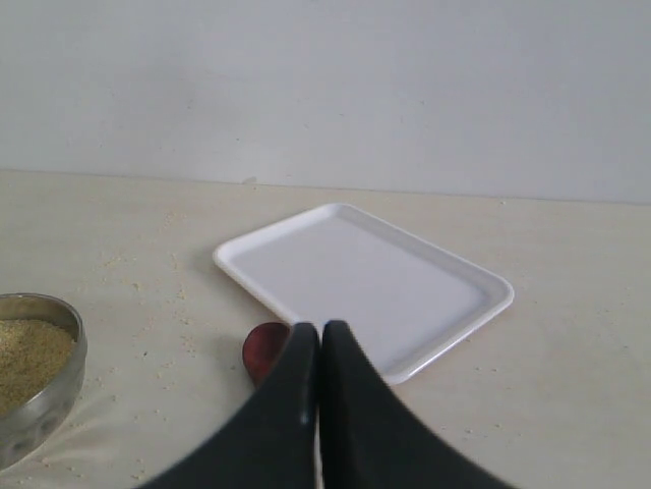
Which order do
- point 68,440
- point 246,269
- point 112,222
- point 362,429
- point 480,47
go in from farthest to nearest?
point 112,222 > point 480,47 > point 246,269 > point 68,440 > point 362,429

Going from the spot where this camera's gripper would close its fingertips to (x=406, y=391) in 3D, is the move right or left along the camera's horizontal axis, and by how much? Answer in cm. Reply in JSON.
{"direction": "right", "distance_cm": 6.2}

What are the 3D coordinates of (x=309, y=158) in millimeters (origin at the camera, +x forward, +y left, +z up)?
(686, 19, 89)

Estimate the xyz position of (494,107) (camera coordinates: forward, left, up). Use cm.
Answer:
(61.2, -20.8, 14.1)

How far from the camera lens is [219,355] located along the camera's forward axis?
41.1cm

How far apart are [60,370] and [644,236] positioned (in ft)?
1.944

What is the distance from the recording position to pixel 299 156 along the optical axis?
68.7 centimetres

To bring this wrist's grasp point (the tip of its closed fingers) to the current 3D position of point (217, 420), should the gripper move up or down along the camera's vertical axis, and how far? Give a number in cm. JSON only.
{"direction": "down", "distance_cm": 10.6}

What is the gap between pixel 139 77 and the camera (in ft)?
2.190

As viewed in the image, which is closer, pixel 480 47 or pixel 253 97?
pixel 480 47

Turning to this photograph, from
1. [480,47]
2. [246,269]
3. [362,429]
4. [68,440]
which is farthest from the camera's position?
[480,47]

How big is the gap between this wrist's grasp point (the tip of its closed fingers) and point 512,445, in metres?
0.273

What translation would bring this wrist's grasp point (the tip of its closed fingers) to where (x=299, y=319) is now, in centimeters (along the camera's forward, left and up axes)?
(32.4, 2.1, -5.3)

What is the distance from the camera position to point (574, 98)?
0.593 meters

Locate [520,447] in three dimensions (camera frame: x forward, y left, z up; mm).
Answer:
(334, -130, -147)

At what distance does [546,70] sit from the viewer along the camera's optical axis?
58.2 cm

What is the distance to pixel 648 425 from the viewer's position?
0.348 metres

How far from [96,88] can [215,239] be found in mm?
292

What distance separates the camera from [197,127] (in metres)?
0.691

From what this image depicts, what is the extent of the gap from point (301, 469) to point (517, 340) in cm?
40.3

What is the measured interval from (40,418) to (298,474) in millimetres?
310

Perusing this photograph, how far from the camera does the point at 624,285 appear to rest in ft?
1.612

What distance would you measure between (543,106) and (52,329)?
1.835ft

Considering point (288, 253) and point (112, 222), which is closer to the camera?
point (288, 253)

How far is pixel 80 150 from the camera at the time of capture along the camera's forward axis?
0.739 meters

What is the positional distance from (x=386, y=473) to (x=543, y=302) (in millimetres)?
455

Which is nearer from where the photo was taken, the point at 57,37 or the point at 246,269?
the point at 246,269
